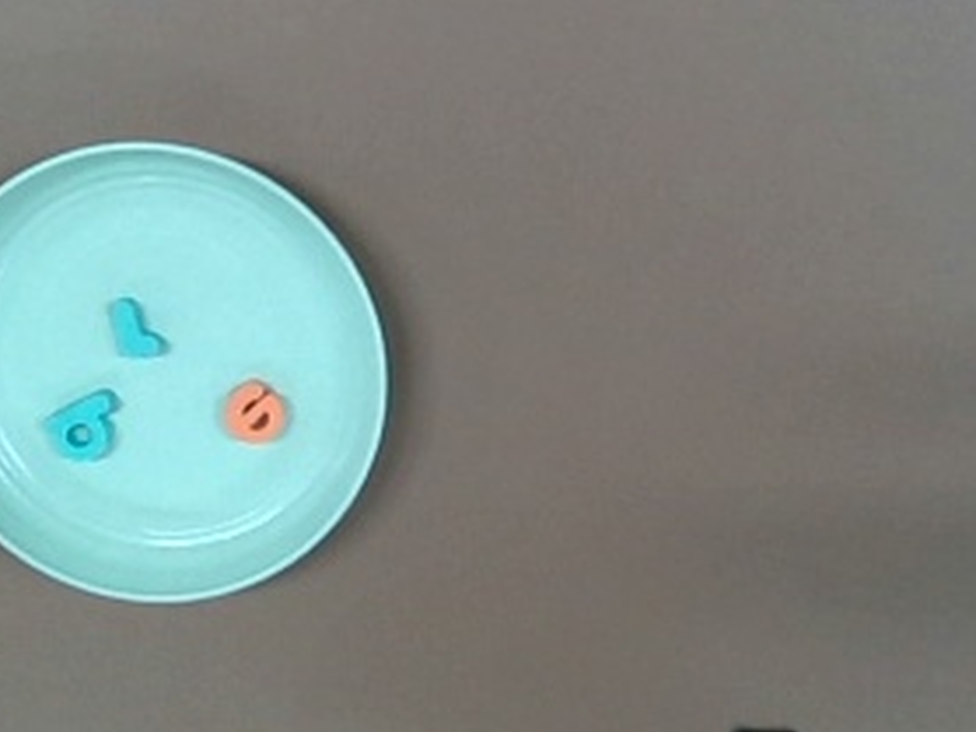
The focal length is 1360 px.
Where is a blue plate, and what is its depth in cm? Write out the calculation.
Location: (148, 362)
Edge pixels: (150, 145), (150, 600)
Apparent size = 600 - 145 = 455 px
Actual size: about 19.6 cm
Depth = focal length * actual size / apparent size = 1360 * 19.6 / 455 = 58.6 cm
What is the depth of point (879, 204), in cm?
56.3
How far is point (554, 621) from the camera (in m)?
0.602
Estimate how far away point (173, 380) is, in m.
0.583
